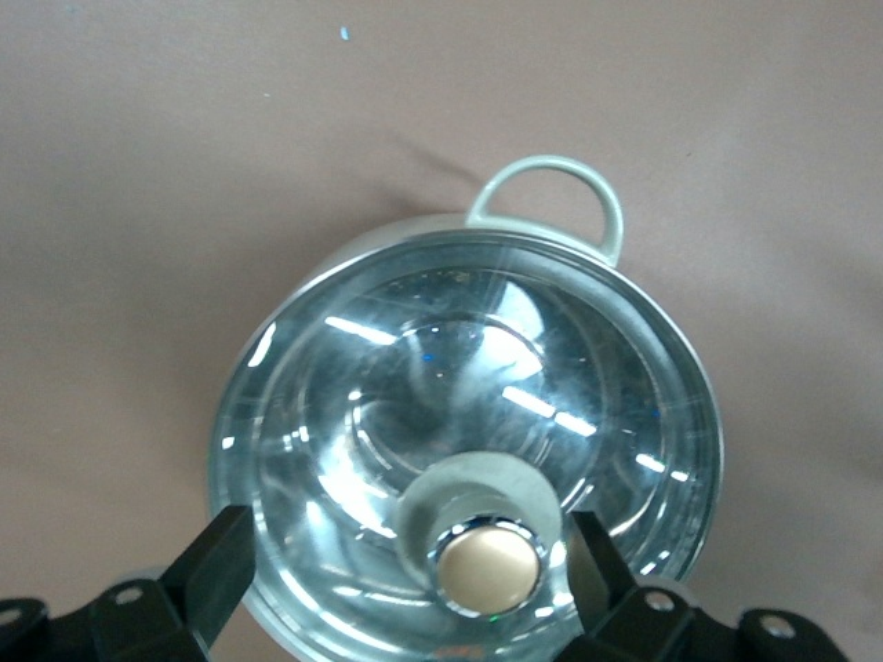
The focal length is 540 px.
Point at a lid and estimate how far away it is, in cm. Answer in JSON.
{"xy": [455, 350], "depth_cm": 32.5}
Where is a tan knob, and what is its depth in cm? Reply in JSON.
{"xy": [489, 566], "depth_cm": 18.7}
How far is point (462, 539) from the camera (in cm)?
18.5
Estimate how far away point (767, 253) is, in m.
0.372
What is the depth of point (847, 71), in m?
0.349
